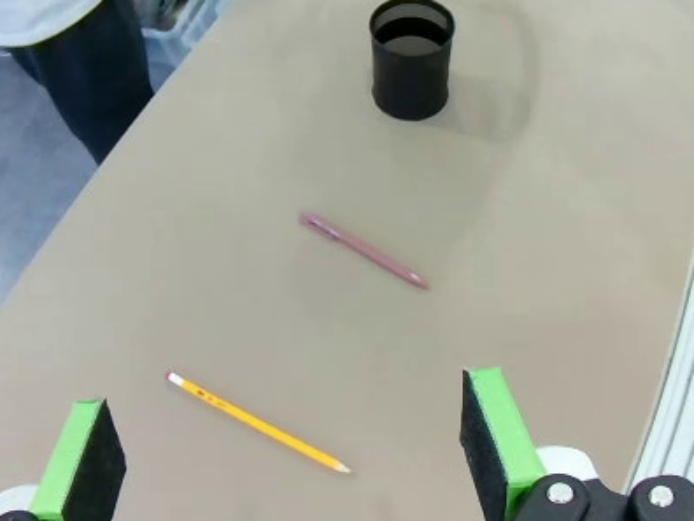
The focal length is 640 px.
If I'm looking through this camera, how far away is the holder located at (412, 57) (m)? 0.569m
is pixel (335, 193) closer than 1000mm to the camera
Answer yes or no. Yes
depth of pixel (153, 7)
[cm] 179.5cm
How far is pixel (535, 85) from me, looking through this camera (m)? 0.668m
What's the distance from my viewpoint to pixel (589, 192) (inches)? 24.0in
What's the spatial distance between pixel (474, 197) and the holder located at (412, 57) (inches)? 5.8in
